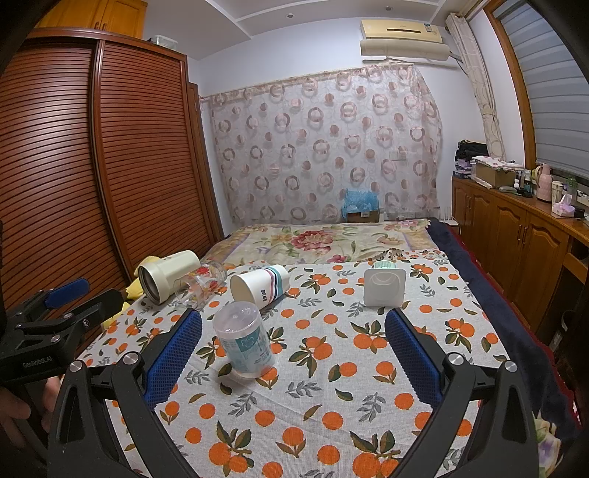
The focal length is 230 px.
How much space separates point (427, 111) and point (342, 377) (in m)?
2.312

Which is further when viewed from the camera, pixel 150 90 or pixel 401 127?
pixel 401 127

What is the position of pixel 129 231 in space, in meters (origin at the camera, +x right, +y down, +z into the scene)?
(-0.758, -0.078, 0.844)

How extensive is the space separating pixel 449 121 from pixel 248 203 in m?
2.289

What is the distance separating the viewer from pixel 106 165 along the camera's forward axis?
27.09 inches

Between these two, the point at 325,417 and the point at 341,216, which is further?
the point at 341,216

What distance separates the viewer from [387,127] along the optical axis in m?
1.771

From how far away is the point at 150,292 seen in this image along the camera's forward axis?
1.432 feet

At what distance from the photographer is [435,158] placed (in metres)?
1.729

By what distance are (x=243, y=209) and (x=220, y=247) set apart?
1.210 meters

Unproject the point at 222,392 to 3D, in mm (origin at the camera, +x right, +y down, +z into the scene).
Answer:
(-85, 172, 222)

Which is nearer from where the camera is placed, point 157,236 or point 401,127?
point 157,236

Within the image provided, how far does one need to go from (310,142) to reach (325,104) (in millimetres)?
419

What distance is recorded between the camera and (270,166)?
7.179 ft

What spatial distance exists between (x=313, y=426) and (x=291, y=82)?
242.2cm

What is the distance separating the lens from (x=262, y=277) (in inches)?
14.00

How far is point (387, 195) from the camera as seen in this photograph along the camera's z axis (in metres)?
2.013

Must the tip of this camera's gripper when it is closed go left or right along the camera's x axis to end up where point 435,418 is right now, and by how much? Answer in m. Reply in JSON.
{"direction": "right", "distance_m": 0.036}

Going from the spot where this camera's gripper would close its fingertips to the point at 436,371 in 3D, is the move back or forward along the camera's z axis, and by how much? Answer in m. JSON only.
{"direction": "back", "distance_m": 0.071}

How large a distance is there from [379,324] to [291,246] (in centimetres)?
105.4

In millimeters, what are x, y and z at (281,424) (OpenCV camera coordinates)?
(-13, 179, 178)

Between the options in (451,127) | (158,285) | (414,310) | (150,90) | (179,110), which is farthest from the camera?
(451,127)

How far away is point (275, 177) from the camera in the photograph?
2224 mm

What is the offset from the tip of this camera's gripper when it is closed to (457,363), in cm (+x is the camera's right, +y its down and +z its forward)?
(5.6, 0.4, -7.4)

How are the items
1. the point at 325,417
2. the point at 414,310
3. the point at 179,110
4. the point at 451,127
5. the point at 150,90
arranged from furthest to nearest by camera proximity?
1. the point at 451,127
2. the point at 179,110
3. the point at 150,90
4. the point at 414,310
5. the point at 325,417

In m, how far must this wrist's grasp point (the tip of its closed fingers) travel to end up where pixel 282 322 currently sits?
0.220

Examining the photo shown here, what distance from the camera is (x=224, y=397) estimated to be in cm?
21.4
